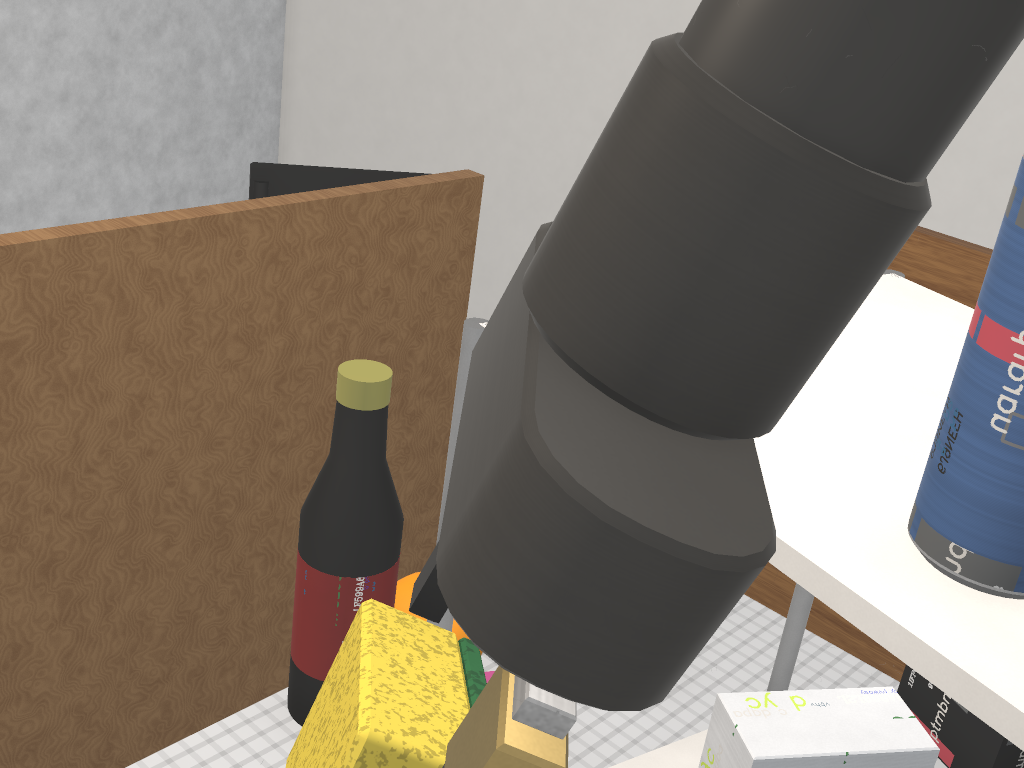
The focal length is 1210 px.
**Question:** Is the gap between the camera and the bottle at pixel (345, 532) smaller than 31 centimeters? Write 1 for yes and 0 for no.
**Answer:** 0

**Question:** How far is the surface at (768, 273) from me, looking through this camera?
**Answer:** roughly 20.4 centimeters

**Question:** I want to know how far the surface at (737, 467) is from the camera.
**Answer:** roughly 22.3 centimeters

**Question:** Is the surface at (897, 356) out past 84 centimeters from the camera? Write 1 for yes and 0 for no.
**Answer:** 0

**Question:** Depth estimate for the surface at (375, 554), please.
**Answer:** roughly 68.4 centimeters

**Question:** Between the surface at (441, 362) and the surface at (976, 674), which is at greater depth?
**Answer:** the surface at (441, 362)

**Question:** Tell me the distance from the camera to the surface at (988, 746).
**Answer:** roughly 74.5 centimeters

